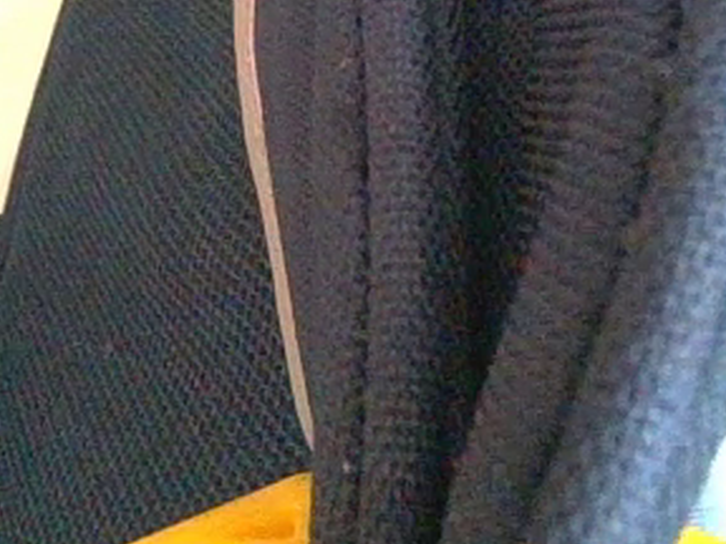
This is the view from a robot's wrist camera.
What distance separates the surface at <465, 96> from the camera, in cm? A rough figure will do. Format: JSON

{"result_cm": 8}

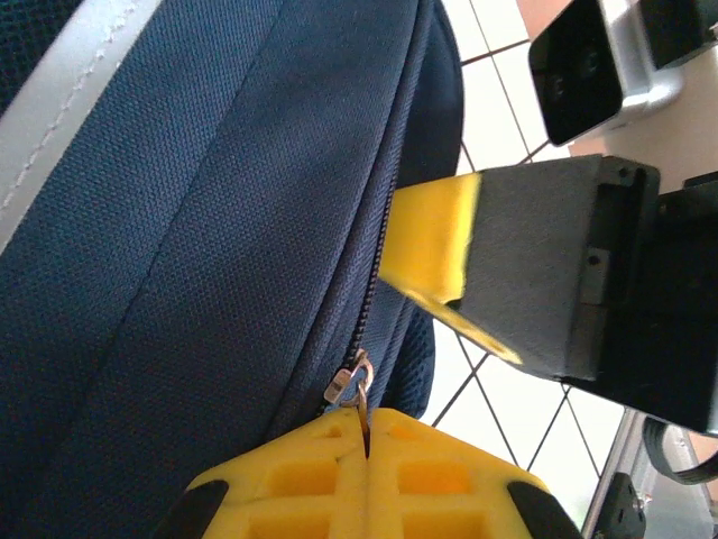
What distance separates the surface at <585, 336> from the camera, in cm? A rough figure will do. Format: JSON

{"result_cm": 11}

